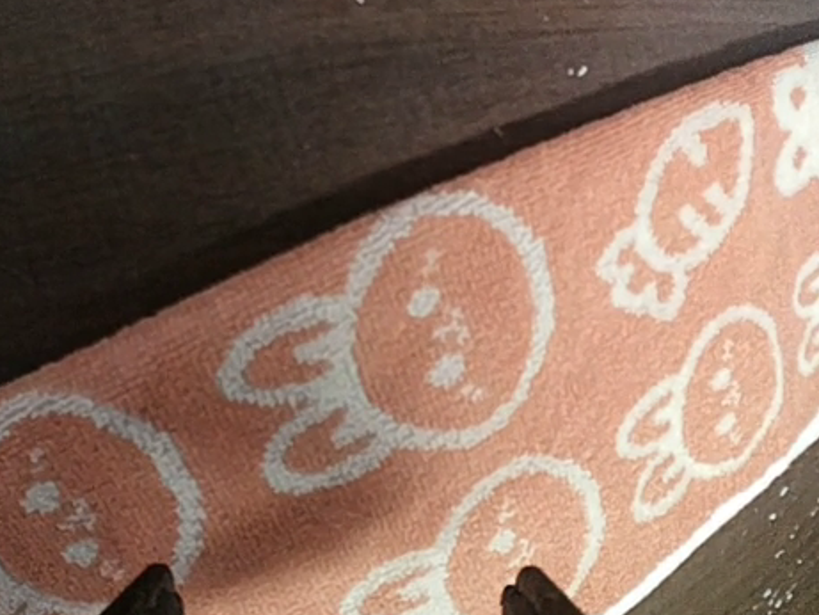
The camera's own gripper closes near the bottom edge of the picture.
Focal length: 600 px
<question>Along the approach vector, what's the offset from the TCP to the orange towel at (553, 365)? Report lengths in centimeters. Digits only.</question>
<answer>4.1</answer>
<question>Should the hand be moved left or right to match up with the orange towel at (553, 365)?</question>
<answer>right</answer>
